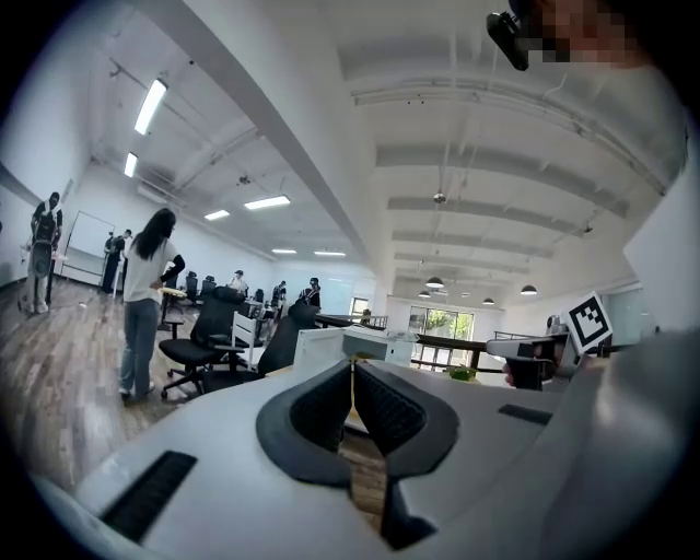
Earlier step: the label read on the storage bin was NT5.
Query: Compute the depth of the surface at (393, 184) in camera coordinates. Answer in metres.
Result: 3.22 m
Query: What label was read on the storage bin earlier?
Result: NT5
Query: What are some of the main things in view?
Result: A gripper, office chairs, several people, desks, ceiling lights, windows and a black-and-white square marker are in view.
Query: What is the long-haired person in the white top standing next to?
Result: The person is standing next to black office chairs.
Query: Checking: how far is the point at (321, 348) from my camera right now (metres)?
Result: 0.82 m
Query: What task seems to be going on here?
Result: Unclear; the gripper is holding nothing
